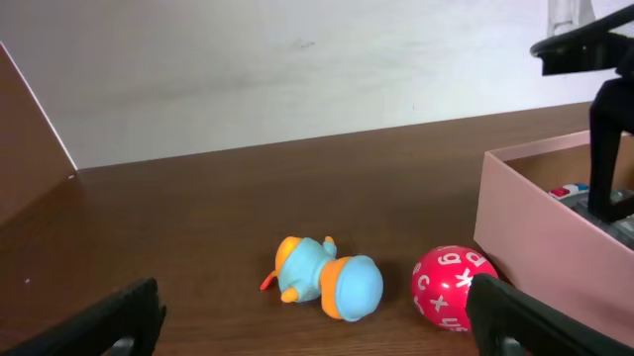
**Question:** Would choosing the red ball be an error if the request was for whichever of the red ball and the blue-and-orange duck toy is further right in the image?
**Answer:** no

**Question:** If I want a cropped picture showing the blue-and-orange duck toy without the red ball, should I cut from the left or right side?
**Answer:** right

